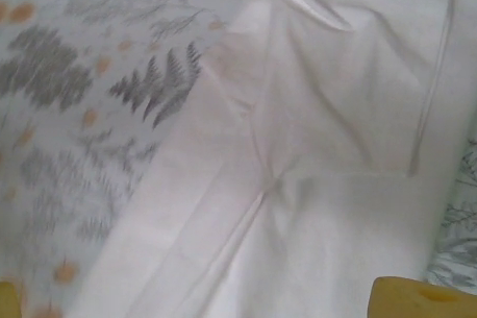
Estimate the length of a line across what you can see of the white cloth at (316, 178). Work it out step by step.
True span: about 20.1 cm
Opposite edges: (184, 108), (433, 241)
Span in pixels = sqrt((433 - 184)^2 + (241 - 108)^2) = 282 px
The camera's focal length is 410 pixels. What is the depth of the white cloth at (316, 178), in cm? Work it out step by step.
Depth = focal length * true span / span in pixels = 410 * 20.1 / 282 = 29.2 cm
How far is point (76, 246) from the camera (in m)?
0.306
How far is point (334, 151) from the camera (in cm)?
29.4
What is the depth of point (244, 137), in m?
0.317
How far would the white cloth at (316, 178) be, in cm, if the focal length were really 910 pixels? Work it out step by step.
Depth = focal length * true span / span in pixels = 910 * 20.1 / 282 = 64.9 cm
